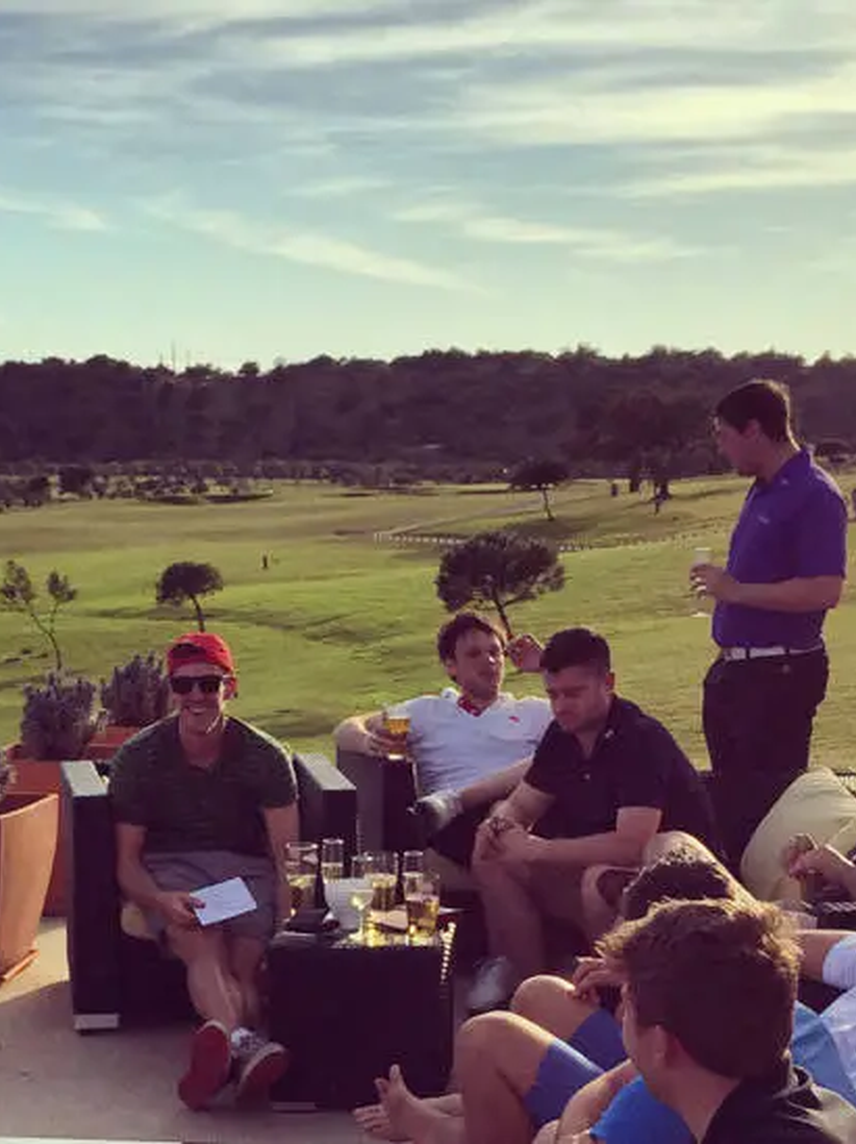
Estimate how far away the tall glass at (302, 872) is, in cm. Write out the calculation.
Opposite edges: (301, 841), (301, 910)
Actual span: about 17.8 cm
Apparent span = 910 - 841 = 69 px
Focal length: about 1610 px
Depth = focal length * actual span / apparent span = 1610 * 17.8 / 69 = 415.3 cm
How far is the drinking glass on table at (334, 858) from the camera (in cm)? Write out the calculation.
Opposite edges: (329, 838), (330, 883)
Actual span: about 11.5 cm
Apparent span = sqrt((330 - 329)^2 + (883 - 838)^2) = 45 px
Depth = focal length * actual span / apparent span = 1610 * 11.5 / 45 = 411.4 cm
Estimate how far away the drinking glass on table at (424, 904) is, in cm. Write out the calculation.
Opposite edges: (422, 872), (422, 934)
Actual span: about 15.1 cm
Apparent span = 934 - 872 = 62 px
Depth = focal length * actual span / apparent span = 1610 * 15.1 / 62 = 392.1 cm
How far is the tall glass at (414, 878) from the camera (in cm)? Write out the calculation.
Opposite edges: (409, 850), (415, 899)
Actual span: about 12.2 cm
Apparent span = sqrt((415 - 409)^2 + (899 - 850)^2) = 49 px
Depth = focal length * actual span / apparent span = 1610 * 12.2 / 49 = 400.9 cm
